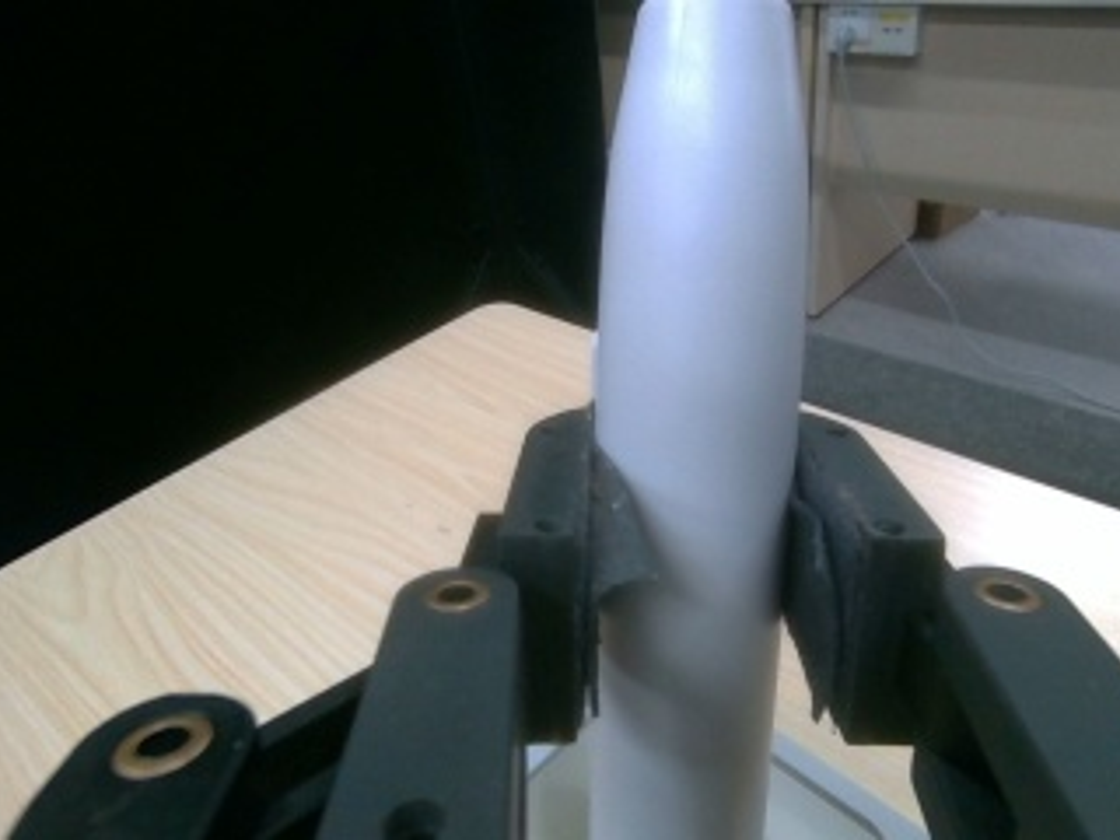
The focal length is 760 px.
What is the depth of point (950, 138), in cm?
142.5
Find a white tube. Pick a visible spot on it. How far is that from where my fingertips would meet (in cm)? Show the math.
Where the fingertips would meet: at (675, 464), depth ≈ 11.2 cm
White tube: at (705, 187), depth ≈ 8.2 cm
Forward = object depth − fingertip depth = 8.2 − 11.2 = -3.0 cm
Right of the fingertips ≈ 0.1 cm
Down from the fingertips ≈ -3.2 cm
Total distance = √(forward² + right² + down²) = √((-3.0)² + 0.1² + (-3.2)²) = 4.4 cm
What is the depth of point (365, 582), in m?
0.38
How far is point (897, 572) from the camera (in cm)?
7.3
